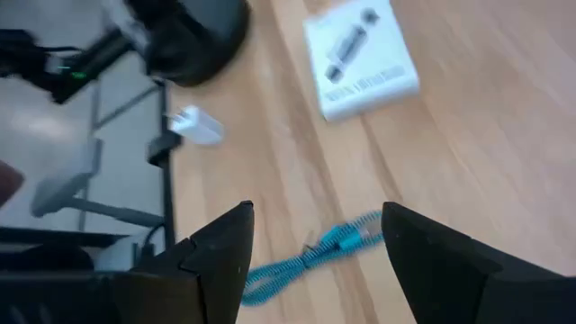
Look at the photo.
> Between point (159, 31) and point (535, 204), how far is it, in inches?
It comes to 16.8 inches.
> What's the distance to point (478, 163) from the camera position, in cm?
Close to 20.3 centimeters.
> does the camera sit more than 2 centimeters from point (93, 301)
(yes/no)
Yes.
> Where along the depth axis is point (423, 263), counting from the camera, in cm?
7.8 centimeters, roughly.
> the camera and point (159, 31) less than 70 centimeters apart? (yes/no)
Yes.
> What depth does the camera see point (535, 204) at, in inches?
Somewhere near 7.1 inches.
